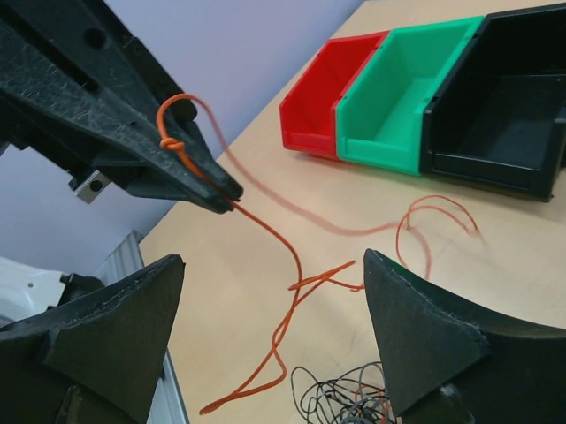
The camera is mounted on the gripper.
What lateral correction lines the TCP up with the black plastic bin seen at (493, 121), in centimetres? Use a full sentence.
Lining my fingers up with the black plastic bin seen at (493, 121) takes a sideways move of 23.4 centimetres right.
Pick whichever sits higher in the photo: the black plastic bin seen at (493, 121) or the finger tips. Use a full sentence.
In the photo, the black plastic bin seen at (493, 121) appears higher than the finger tips.
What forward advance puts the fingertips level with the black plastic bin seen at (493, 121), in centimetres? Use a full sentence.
Along the tool axis, the black plastic bin seen at (493, 121) sits beyond the tool tip by 23.7 centimetres.
